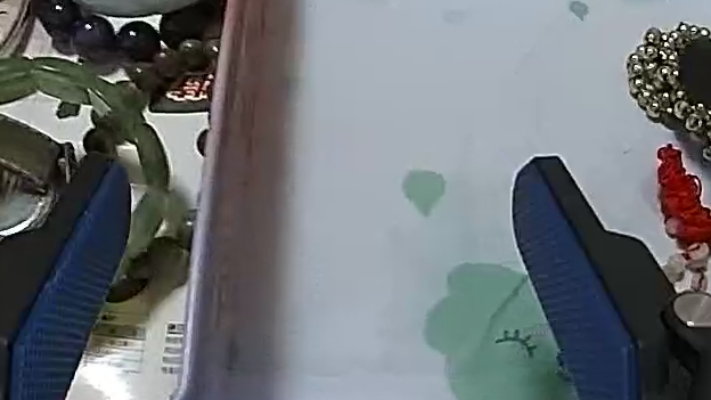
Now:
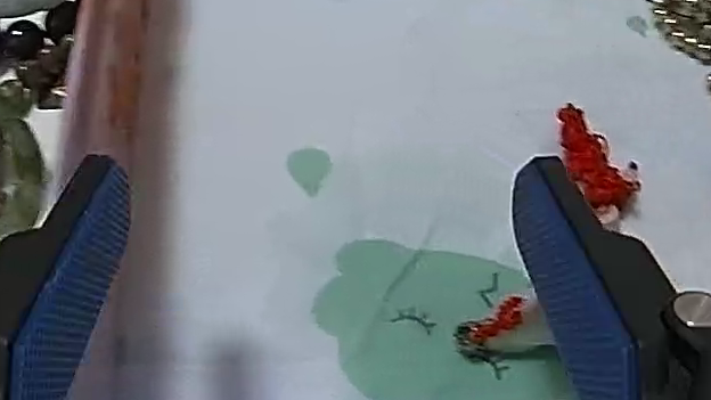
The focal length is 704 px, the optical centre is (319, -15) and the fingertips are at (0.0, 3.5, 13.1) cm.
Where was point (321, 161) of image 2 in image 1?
[436, 183]
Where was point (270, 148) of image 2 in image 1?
[386, 167]
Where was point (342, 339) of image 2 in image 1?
[450, 357]
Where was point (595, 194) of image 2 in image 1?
[688, 230]
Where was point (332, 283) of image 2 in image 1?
[442, 302]
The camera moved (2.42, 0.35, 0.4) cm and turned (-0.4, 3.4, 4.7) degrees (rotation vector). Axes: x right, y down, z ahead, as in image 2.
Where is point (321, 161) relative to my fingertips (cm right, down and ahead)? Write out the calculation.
In image 1: (436, 183)
Lens distortion: small
Corrected for the turn = (436, 183) rotated by (0.4, -3.4, -4.7) degrees = (409, 168)
Parallax in x = 409 - 321 = 88 px
Pixels from centre = 409 - 319 = 90 px
Depth = (focal length · move right - pixels from centre · move ahead) / parallax = (704 · 2.42 - 90 · 0.4) / 88 = (1703.68 - 36) / 88 = 1667.68 / 88 = 19.0 cm
Right of the camera = (x - centre x) · depth / focal length = (321 - 319) · 19.0 / 704 = 0.1 cm
Down from the camera = (y - centre y) · depth / focal length = (161 - (-15)) · 19.0 / 704 = 4.8 cm
Offset = (right, down, depth) - fingertips = (0.1, 4.8, 19.0) - (0.0, 3.5, 13.1) = (0.1, 1.3, 5.9) cm
Between the fingers? no
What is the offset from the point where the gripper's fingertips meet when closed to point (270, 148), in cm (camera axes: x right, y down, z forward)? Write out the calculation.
In image 1: (386, 167)
Lens distortion: small
Corrected for the turn = (386, 167) rotated by (0.4, -3.4, -4.7) degrees = (358, 157)
Parallax in x = 358 - 270 = 88 px
Pixels from centre = 358 - 319 = 39 px
Depth = (focal length · move right - pixels from centre · move ahead) / parallax = (704 · 2.42 - 39 · 0.4) / 88 = (1703.68 - 15.6) / 88 = 1688.08 / 88 = 19.2 cm
Right of the camera = (x - centre x) · depth / focal length = (270 - 319) · 19.2 / 704 = -1.3 cm
Down from the camera = (y - centre y) · depth / focal length = (148 - (-15)) · 19.2 / 704 = 4.4 cm
Offset = (right, down, depth) - fingertips = (-1.3, 4.4, 19.2) - (0.0, 3.5, 13.1) = (-1.3, 0.9, 6.1) cm
Between the fingers? no
